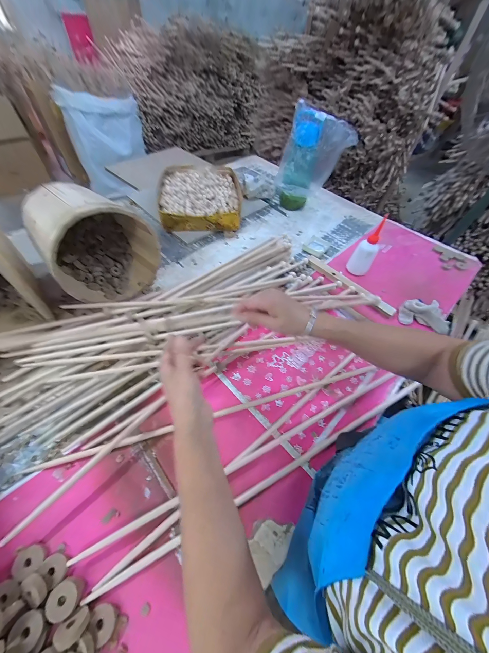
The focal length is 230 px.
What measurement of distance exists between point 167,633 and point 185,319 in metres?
0.466

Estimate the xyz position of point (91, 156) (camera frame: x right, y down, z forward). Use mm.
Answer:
(-1132, -1258, 1708)

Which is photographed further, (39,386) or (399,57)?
(399,57)

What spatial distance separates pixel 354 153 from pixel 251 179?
62.5 cm

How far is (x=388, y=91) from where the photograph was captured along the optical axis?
3.455 ft

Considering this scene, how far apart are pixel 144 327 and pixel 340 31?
1.629m

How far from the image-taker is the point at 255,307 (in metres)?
0.392

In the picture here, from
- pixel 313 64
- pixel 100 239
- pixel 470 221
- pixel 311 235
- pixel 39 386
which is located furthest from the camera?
pixel 313 64

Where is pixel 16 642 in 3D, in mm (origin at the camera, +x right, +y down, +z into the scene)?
(-267, 369, 270)

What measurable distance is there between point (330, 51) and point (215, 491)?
71.23 inches

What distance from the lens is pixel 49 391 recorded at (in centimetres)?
45.1

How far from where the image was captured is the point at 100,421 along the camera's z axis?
1.398 ft

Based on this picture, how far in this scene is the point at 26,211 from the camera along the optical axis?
0.498 meters

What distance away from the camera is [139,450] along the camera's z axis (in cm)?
40.6

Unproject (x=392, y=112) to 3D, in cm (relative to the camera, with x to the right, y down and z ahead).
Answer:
(67.3, -97.5, 105.3)

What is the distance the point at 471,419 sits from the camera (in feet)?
0.713

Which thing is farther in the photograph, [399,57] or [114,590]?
[399,57]

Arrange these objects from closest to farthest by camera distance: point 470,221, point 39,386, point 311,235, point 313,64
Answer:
point 39,386
point 311,235
point 470,221
point 313,64

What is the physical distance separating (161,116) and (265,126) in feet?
3.432

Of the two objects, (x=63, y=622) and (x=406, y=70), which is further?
(x=406, y=70)

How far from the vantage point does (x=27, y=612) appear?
283 mm

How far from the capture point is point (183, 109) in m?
1.976

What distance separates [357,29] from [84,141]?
175.7 centimetres
